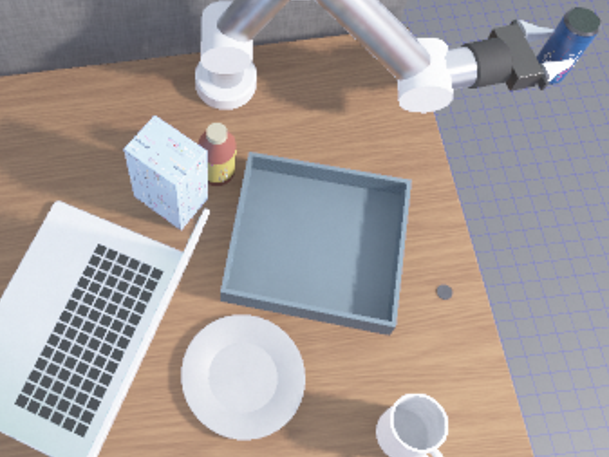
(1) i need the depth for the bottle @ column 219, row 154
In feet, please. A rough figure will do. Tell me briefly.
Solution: Estimated at 4 feet.
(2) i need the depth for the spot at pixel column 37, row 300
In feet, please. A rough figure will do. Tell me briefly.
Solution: About 4 feet from the camera.
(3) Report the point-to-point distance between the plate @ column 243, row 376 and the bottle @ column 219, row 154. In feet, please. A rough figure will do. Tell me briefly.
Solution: Around 1 foot, point to point.
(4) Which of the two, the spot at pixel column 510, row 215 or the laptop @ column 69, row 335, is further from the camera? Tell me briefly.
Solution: The spot at pixel column 510, row 215 sits farther back.
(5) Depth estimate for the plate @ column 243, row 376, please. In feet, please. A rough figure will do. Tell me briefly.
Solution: Roughly 4 feet from the viewpoint.
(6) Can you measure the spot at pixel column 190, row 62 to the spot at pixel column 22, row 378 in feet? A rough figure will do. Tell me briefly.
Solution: About 2 feet apart.
